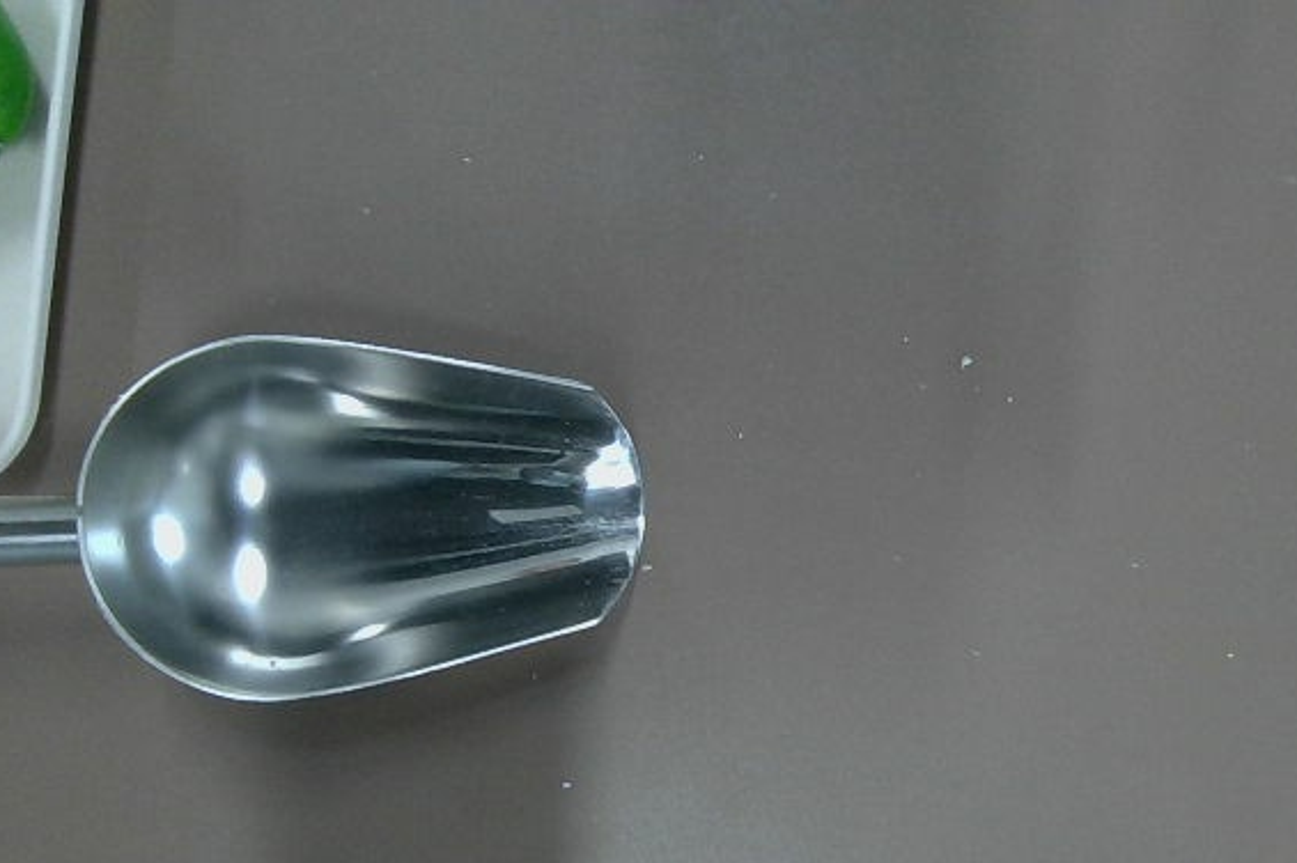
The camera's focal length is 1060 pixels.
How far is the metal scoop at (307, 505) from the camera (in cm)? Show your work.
Real size ~ 10.1 cm
Endpoints: (307, 338), (307, 696)
Size in the image = 696 - 338 = 358 px
Distance = focal length * real size / size in the image = 1060 * 10.1 / 358 = 29.9 cm
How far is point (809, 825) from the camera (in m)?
0.332
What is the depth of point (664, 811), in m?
0.332
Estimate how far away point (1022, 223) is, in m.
0.319
